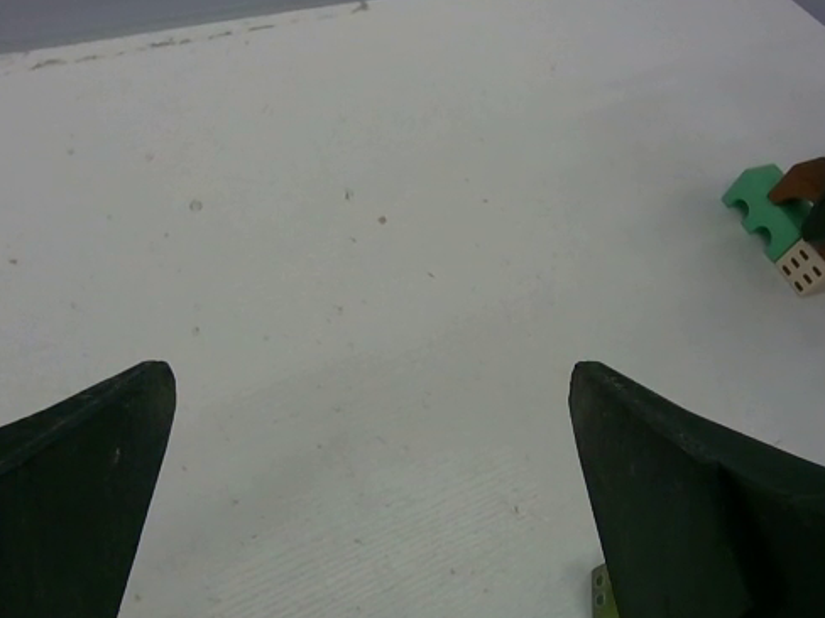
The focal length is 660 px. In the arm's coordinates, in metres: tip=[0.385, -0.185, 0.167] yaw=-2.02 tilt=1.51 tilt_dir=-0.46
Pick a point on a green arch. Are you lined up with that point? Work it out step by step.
Green arch: pixel (763, 211)
Spot straight below the gripper: (320, 599)
Error right in the image ≈ 0.281 m
Error up in the image ≈ 0.246 m
Image right, in the arm's axes = (cos(yaw), sin(yaw)) = (cos(-2.02), sin(-2.02)) = (-0.434, -0.901)
Image up, in the arm's axes = (-sin(yaw), cos(yaw)) = (0.901, -0.434)
Move = error right * image right + error up * image up = 0.281 * (-0.434, -0.901) + 0.246 * (0.901, -0.434) = (0.100, -0.360) m
Goal = tip + move = (0.385, -0.185) + (0.100, -0.360) = (0.485, -0.545) m
Distance to move = sqrt(0.100^2 + (-0.360)^2) = 0.374 m
Lined up (within 0.02 m)? 0.374 >= 0.02, so no
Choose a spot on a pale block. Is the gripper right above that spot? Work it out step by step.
Pale block: pixel (817, 271)
Spot straight below the gripper: (320, 599)
Error right in the image ≈ 0.306 m
Error up in the image ≈ 0.202 m
Image right, in the arm's axes = (cos(yaw), sin(yaw)) = (cos(-2.02), sin(-2.02)) = (-0.434, -0.901)
Image up, in the arm's axes = (-sin(yaw), cos(yaw)) = (0.901, -0.434)
Move = error right * image right + error up * image up = 0.306 * (-0.434, -0.901) + 0.202 * (0.901, -0.434) = (0.049, -0.363) m
Goal = tip + move = (0.385, -0.185) + (0.049, -0.363) = (0.434, -0.548) m
Distance to move = sqrt(0.049^2 + (-0.363)^2) = 0.366 m
Lined up (within 0.02 m)? 0.366 >= 0.02, so no
